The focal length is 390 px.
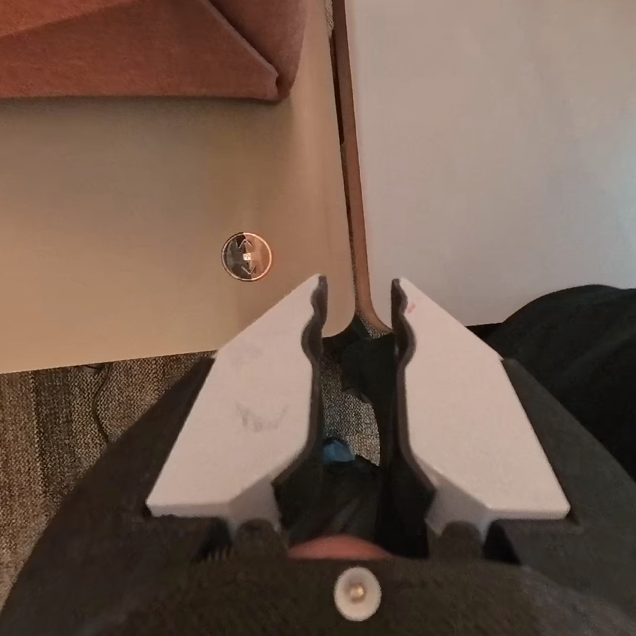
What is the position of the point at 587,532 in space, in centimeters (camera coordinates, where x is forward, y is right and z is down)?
(5.6, 4.2, 3.3)

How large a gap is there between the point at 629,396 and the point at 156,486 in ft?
0.63

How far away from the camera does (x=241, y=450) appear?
75 millimetres

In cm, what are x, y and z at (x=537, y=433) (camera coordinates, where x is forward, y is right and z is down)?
(7.1, 4.3, 2.2)

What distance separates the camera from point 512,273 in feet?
0.92

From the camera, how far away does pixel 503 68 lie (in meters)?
0.28

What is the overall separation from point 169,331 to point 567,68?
14.19 inches

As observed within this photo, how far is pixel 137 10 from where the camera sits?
0.592 ft

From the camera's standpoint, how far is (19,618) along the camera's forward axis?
2.20 inches

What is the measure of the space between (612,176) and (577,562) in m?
0.35

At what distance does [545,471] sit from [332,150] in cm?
28.0

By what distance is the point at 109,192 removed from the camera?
0.912 feet

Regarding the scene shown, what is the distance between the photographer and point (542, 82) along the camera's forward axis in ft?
0.94

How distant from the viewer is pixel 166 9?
181 mm

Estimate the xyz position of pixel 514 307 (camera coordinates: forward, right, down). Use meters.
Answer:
(0.278, 0.149, -0.008)

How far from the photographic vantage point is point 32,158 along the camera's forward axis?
0.892ft

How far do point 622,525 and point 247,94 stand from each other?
0.29 metres
